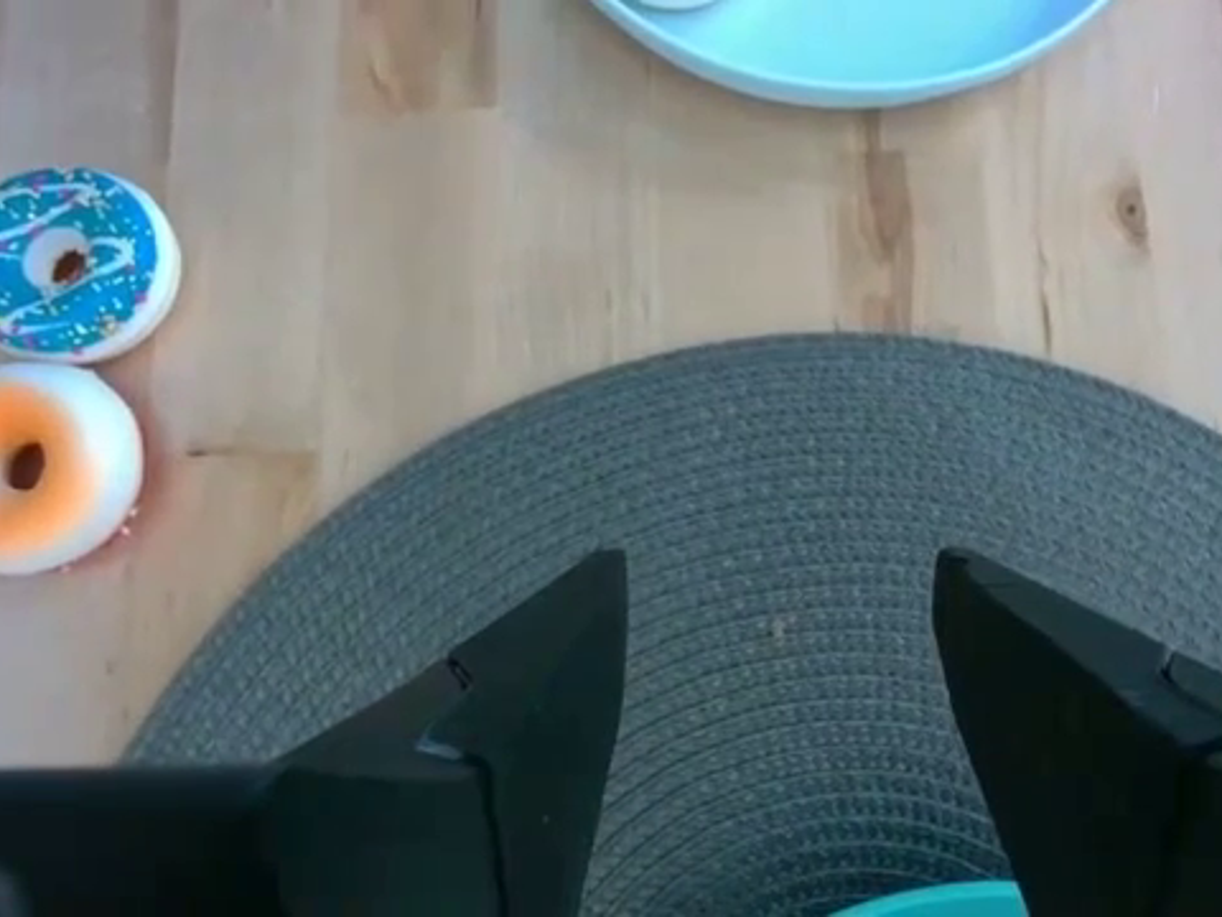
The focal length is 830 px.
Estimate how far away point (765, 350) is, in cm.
21.2
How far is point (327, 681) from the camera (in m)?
0.193
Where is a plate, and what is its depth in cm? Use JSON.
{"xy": [808, 52], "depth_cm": 22.3}
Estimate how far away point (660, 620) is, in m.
0.198
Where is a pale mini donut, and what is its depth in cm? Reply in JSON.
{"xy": [8, 531], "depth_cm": 18.1}
